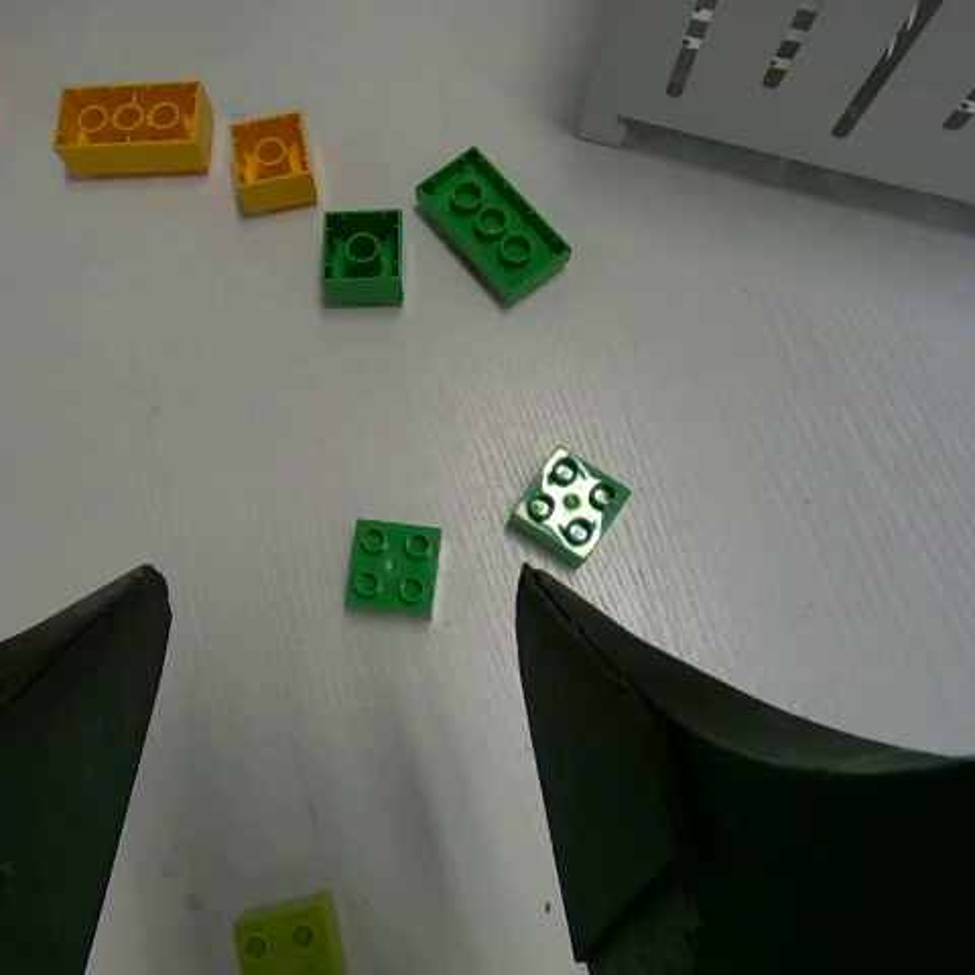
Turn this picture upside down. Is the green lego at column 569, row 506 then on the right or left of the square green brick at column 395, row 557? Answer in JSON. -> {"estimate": "left"}
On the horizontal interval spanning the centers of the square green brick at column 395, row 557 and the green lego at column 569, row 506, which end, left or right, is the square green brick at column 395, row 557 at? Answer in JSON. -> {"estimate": "left"}
